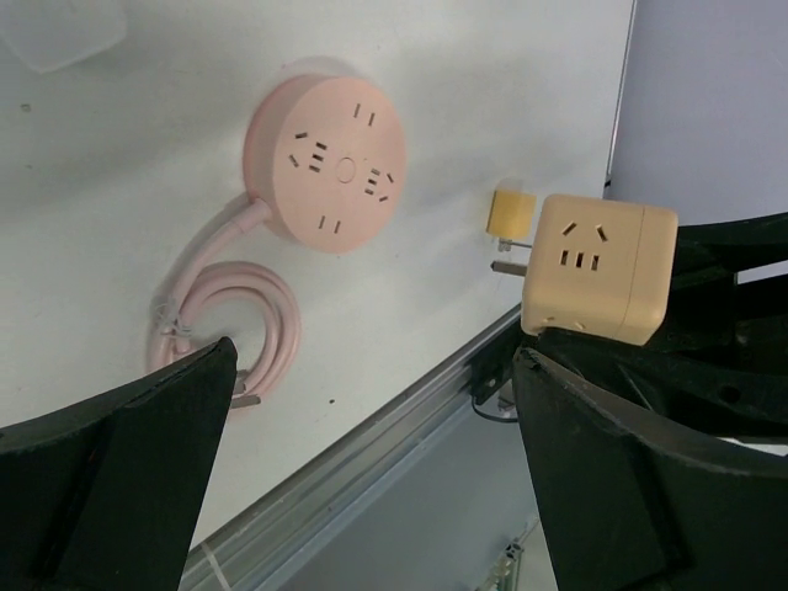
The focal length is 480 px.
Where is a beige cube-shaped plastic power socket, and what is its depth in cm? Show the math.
Pixel: (600, 265)
Edge pixels: (529, 261), (668, 280)
Size in the image = √((668 − 529)² + (280 − 261)²) = 140 px
Real size ≈ 5.6 cm
Distance from the camera = focal length × real size / size in the image = 480 × 5.6 / 140 = 19.2 cm
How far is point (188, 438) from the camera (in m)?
0.115
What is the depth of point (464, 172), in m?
0.410
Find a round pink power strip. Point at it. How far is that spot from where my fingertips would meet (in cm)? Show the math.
Where the fingertips would meet: pixel (373, 356), depth ≈ 14.9 cm
Round pink power strip: pixel (324, 150), depth ≈ 26.4 cm
Forward = object depth − fingertip depth = 26.4 − 14.9 = 11.5 cm
Right of the fingertips ≈ -3.1 cm
Down from the fingertips ≈ -9.9 cm
Straight-line distance = √(forward² + right² + down²) = √(11.5² + (-3.1)² + (-9.9)²) = 15.5 cm
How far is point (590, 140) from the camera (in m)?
0.569
